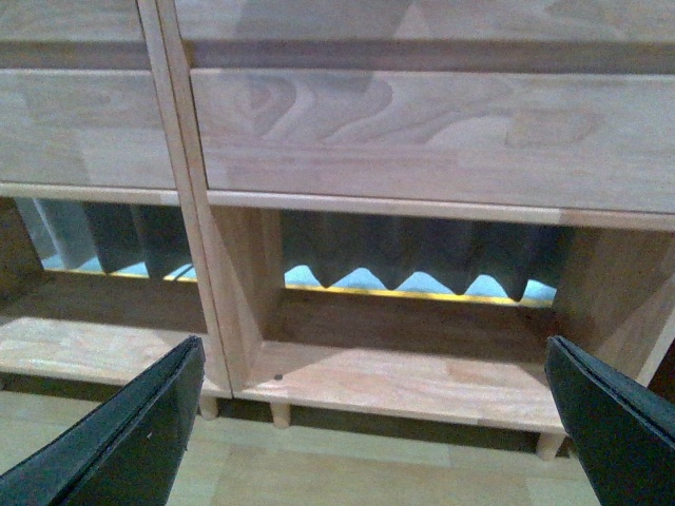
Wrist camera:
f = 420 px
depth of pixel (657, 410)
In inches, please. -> about 2.9 inches
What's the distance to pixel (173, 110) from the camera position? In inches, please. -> about 17.3 inches
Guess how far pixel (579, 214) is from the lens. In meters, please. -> about 0.439 meters
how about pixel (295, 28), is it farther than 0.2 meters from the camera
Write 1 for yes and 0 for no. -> 1
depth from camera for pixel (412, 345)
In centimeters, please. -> about 80.3 centimeters
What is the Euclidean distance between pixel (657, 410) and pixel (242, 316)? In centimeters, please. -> about 62.0 centimeters
